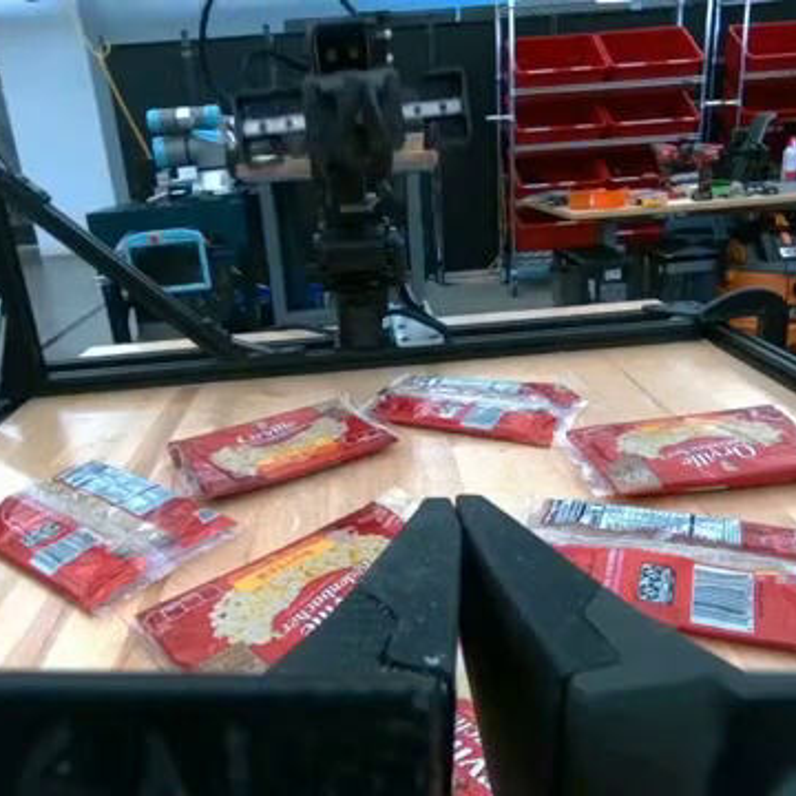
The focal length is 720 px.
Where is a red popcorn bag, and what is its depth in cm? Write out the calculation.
Pixel: (246, 456)
Endpoints: (182, 474), (372, 423)
Size in the image = √((372 − 182)² + (474 − 423)²) = 197 px
Actual size ≈ 15.2 cm
Distance = focal length × actual size ÷ size in the image = 720 × 15.2 ÷ 197 = 55.6 cm
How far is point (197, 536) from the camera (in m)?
0.432
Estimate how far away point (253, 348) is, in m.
0.732
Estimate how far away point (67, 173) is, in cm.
452.9
